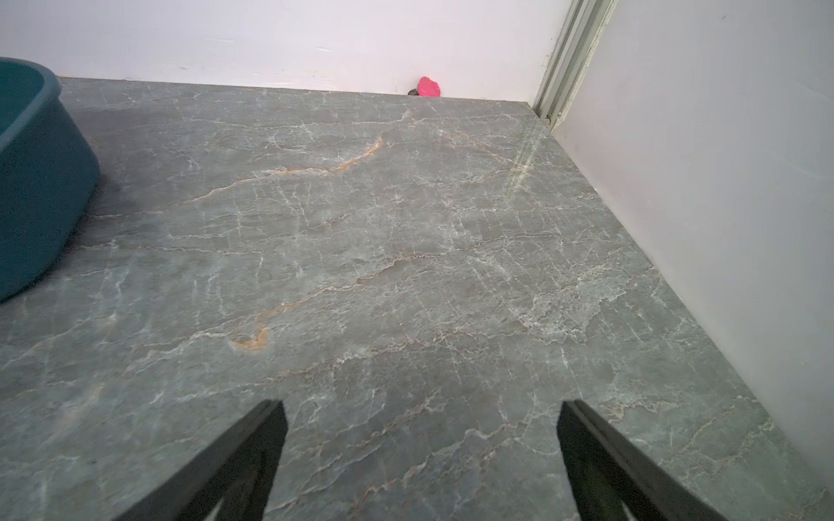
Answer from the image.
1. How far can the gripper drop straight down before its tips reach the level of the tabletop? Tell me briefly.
To bring its tips level with the tabletop, the hand must descend 2.7 in.
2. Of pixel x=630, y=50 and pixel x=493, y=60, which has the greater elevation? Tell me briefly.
The one that's higher is pixel x=630, y=50.
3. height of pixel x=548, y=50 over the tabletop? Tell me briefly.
Pixel x=548, y=50 is 2.5 in above the tabletop.
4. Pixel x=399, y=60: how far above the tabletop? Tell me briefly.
Measured up from the tabletop, pixel x=399, y=60 is at 1.5 in.
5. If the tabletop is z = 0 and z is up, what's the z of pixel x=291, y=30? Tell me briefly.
Measured up from the tabletop, pixel x=291, y=30 is at 2.2 in.
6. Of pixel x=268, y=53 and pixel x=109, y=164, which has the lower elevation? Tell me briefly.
The one that's lower is pixel x=109, y=164.
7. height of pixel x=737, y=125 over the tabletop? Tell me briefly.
Measured up from the tabletop, pixel x=737, y=125 is at 3.5 in.
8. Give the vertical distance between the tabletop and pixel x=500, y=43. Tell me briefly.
Relative to the tabletop, the height of pixel x=500, y=43 is 2.5 in.
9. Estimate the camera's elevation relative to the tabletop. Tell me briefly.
The camera is 6.8 in above the tabletop.
